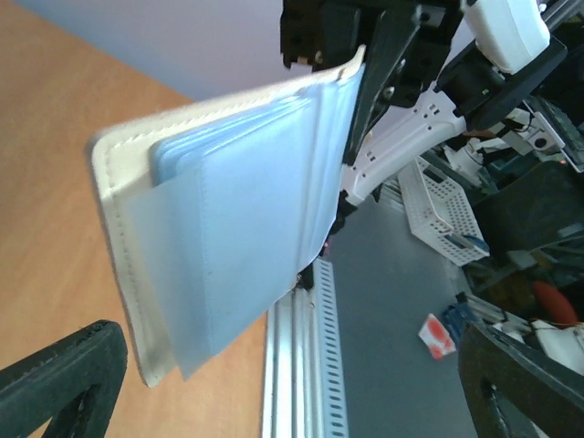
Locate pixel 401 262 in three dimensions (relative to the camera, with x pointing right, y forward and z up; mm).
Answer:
(255, 807, -104)

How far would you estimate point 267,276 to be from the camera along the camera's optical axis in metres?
0.144

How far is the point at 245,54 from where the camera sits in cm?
70.9

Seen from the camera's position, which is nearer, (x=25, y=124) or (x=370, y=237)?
(x=25, y=124)

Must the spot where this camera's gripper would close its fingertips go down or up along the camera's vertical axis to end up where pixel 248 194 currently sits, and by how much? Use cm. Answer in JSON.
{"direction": "up", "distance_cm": 4.0}

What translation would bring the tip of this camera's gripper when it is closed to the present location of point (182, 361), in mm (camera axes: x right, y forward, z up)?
(-37, 27, -16)

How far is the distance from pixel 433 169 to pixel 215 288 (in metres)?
1.112

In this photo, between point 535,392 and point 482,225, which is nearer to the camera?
point 535,392

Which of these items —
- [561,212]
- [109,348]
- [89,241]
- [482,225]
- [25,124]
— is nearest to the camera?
[109,348]

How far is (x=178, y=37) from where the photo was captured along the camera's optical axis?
680 mm

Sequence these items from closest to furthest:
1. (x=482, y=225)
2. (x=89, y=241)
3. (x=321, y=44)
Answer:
(x=321, y=44) < (x=89, y=241) < (x=482, y=225)

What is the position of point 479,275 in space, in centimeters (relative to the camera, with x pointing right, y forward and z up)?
(98.9, 184.3, -30.5)

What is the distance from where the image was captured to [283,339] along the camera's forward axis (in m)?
0.506

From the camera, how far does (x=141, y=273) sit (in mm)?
92

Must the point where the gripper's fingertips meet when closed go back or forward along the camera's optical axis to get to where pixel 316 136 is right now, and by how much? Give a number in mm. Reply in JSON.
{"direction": "forward", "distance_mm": 38}

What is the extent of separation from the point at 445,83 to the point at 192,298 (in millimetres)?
485

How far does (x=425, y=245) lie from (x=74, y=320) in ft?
2.613

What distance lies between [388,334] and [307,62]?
53.2cm

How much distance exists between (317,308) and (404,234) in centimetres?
41.4

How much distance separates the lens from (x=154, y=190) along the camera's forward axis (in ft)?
0.258

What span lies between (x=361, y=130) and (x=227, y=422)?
1.205 feet

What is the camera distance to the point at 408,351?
2.085 feet

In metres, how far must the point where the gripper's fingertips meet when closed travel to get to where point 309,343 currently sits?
0.460

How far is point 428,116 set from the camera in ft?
1.596

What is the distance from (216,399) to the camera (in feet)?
1.336

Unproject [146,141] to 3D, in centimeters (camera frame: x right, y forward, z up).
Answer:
(-3.0, 7.5, 1.6)

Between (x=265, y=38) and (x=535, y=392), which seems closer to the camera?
(x=535, y=392)
